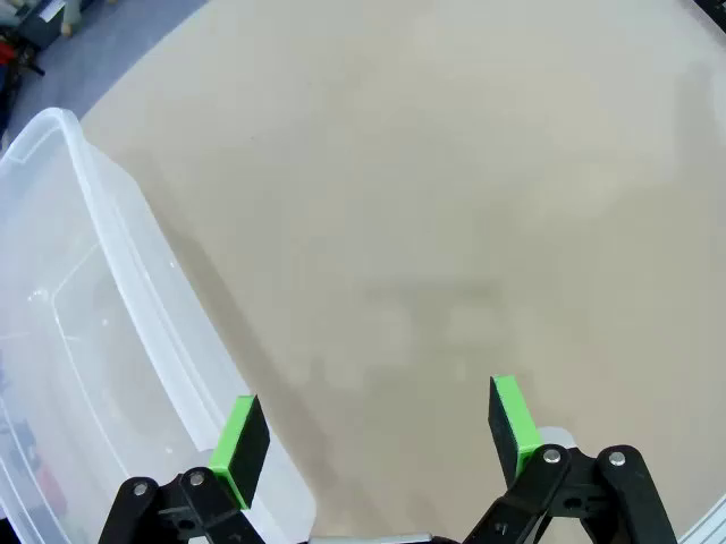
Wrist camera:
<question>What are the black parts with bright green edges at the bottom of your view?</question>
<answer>Your gripper's fingers</answer>
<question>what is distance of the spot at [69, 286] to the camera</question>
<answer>0.296 m.</answer>
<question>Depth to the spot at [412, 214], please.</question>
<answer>0.257 m.</answer>
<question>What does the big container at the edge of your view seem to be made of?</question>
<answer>Translucent plastic</answer>
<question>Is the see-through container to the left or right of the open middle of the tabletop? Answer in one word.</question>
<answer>Left</answer>
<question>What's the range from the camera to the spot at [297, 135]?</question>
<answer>0.277 m.</answer>
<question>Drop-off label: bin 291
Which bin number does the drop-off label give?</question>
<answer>Bin 291</answer>
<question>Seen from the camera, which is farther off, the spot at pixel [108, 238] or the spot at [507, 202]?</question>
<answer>The spot at [507, 202].</answer>
